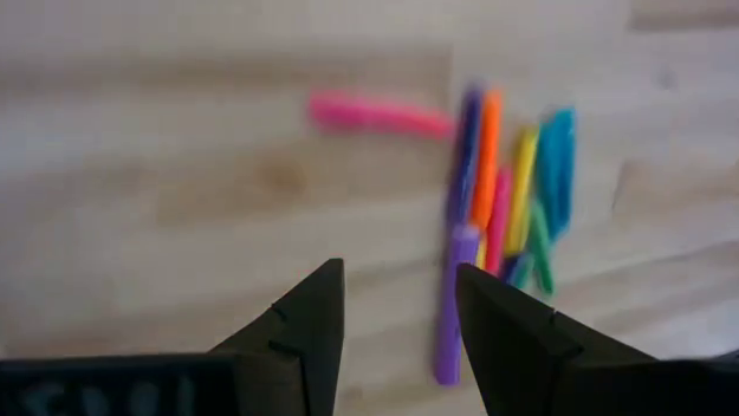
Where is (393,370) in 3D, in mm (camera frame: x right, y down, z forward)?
(17, 116, 271)

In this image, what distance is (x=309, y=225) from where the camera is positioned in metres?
0.219

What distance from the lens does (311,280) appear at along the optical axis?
91 mm

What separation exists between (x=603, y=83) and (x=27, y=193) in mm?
328

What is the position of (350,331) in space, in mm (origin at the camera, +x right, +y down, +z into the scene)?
(-12, 81, 250)

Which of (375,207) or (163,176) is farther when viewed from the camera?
(375,207)

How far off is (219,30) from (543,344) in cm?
18.4

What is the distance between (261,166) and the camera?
0.202m

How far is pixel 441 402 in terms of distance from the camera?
0.296 m

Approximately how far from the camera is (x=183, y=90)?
180 mm

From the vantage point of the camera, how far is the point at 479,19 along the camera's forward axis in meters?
0.212

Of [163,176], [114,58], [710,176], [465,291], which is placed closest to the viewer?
[465,291]

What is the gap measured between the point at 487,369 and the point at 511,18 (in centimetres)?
20.3

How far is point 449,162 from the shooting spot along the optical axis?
23.3cm

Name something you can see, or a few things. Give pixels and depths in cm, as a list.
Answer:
- pink marker [373,114]: 20.5 cm

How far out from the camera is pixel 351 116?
20.5 centimetres

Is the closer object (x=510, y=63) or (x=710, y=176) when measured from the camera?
(x=510, y=63)

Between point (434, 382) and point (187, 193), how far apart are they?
21.9cm
